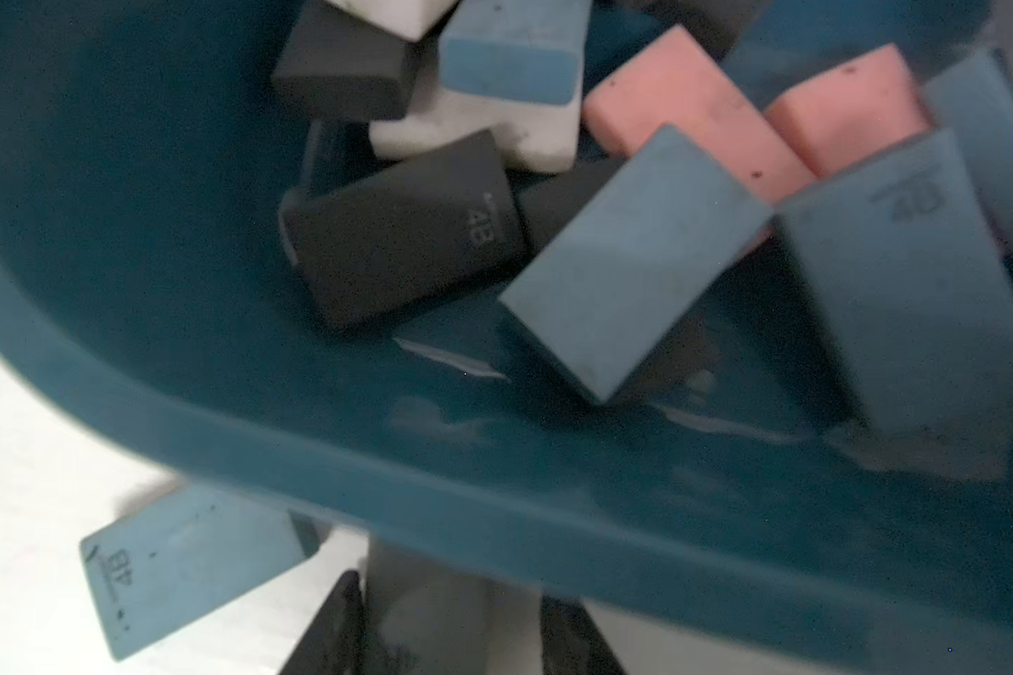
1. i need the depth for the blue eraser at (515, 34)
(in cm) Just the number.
8.1
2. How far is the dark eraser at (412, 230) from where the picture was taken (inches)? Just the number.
3.6
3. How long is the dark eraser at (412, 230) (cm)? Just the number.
4.3
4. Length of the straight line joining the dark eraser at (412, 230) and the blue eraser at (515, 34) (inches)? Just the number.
1.4
